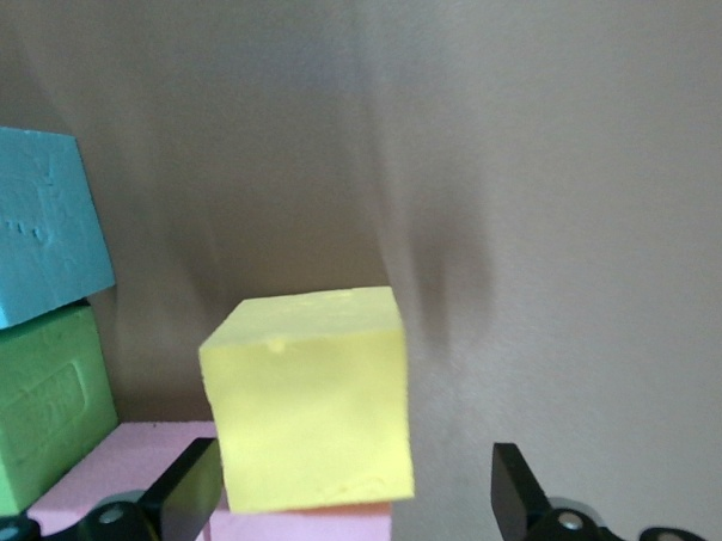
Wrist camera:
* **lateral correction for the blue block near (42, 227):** 4.3 in to the left
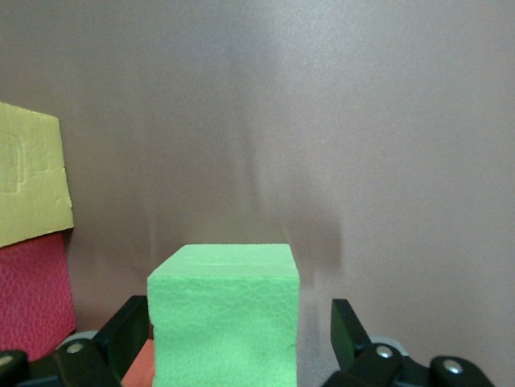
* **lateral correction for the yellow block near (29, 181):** 3.9 in to the left
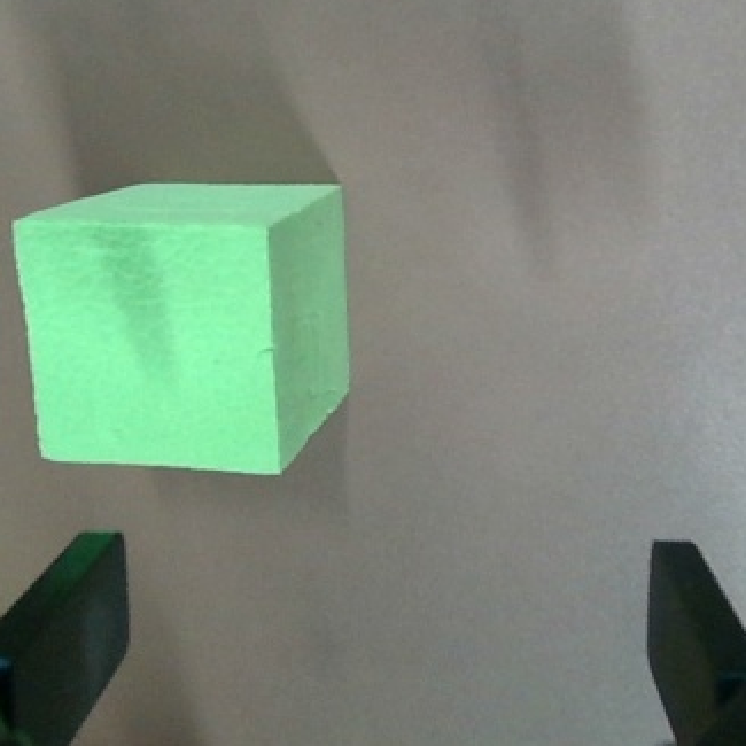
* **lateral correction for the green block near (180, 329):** 1.9 in to the left
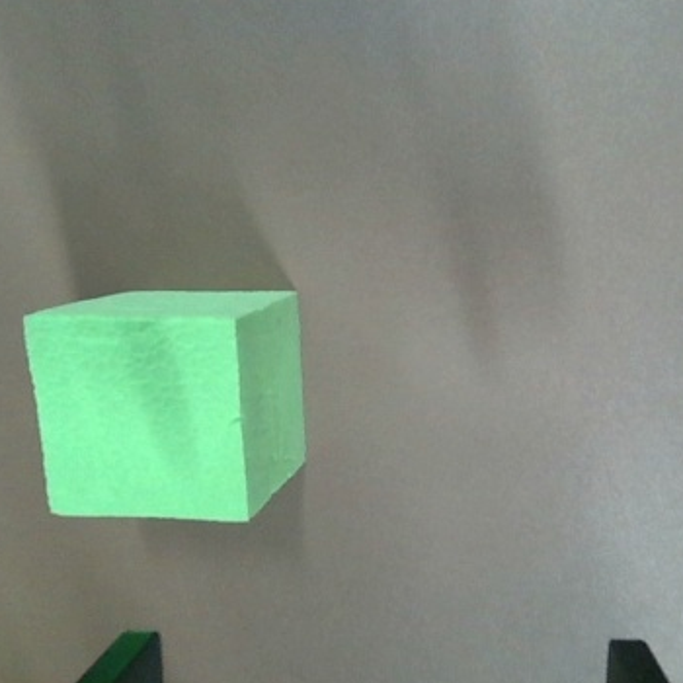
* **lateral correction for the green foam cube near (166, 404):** 2.5 in to the left
